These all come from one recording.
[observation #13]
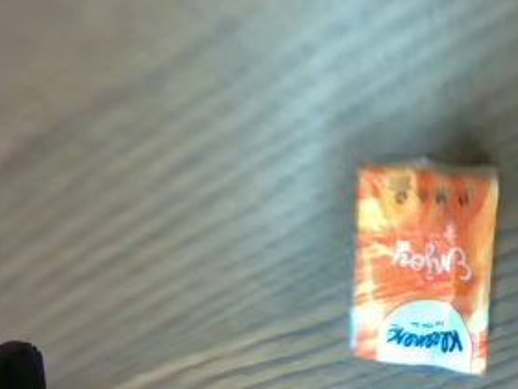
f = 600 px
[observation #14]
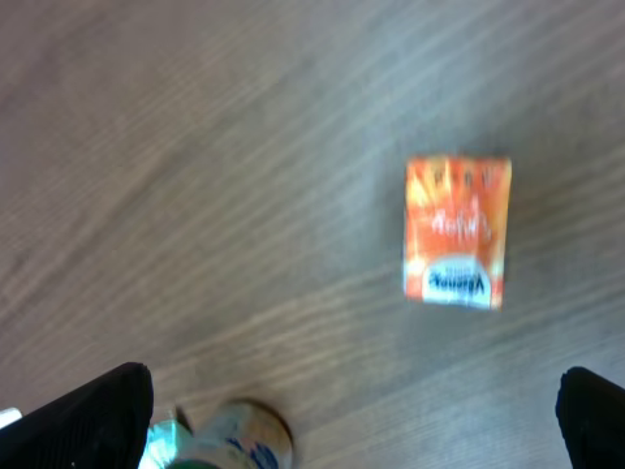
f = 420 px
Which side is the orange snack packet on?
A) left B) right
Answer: B
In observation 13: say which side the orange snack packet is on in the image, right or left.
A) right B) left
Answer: A
